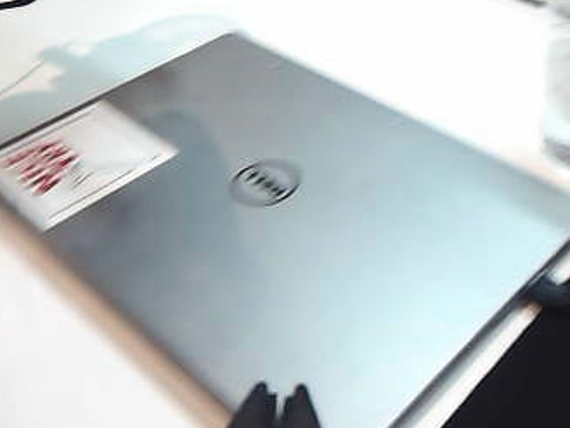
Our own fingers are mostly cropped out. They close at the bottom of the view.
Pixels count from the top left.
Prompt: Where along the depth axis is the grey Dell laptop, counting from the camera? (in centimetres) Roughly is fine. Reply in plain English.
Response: Approximately 45 centimeters.

